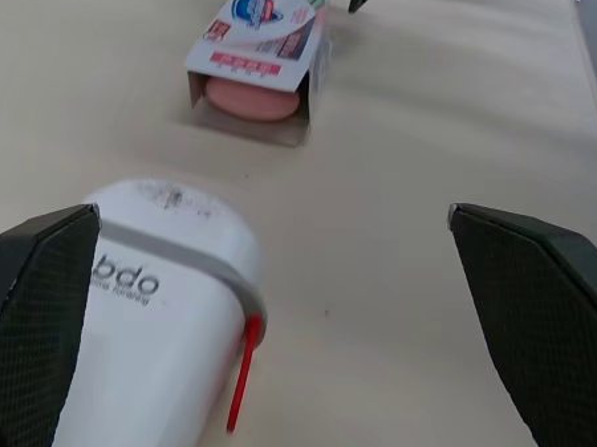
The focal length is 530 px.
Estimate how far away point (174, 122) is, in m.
0.264
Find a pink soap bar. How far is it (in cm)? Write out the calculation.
Location: (256, 100)
Endpoints: (206, 93), (295, 111)
Size in pixels = √((295 - 206)² + (111 - 93)²) = 91 px
Physical size ≈ 4.3 cm
Depth = focal length · physical size / size in pixels = 530 · 4.3 / 91 = 25.0 cm
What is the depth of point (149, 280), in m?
0.138
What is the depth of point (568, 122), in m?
0.287
